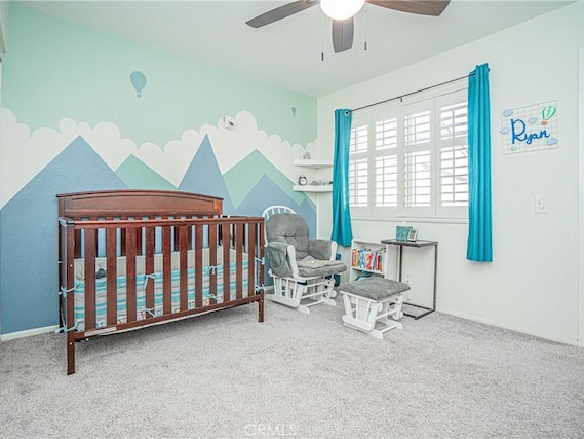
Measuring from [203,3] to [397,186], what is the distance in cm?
240

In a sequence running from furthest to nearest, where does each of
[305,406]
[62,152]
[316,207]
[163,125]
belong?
[316,207] → [163,125] → [62,152] → [305,406]

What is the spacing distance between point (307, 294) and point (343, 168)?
150 centimetres

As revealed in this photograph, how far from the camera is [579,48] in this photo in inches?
92.3

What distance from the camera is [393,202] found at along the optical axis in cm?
354

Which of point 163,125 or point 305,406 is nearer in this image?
point 305,406

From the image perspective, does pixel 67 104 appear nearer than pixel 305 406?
No

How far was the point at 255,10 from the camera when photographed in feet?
7.89

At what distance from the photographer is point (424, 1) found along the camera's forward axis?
6.06ft

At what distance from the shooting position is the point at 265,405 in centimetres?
158

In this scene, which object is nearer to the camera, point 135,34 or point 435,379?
point 435,379

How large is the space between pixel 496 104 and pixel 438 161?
0.63 metres

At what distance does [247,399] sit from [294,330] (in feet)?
3.23

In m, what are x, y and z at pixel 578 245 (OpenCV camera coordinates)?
(2.00, 0.18, 2.35)

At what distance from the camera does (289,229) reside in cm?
357

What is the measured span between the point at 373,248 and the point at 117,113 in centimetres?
284

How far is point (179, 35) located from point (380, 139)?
2.21 metres

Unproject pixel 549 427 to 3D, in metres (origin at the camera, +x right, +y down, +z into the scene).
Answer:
(1.12, 0.90, 1.46)

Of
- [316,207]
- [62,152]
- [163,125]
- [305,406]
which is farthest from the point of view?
[316,207]

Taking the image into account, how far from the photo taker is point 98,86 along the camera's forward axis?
104 inches

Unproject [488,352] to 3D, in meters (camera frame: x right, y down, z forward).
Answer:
(1.30, 0.88, 2.23)

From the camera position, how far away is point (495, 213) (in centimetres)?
277

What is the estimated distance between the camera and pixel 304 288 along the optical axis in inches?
124
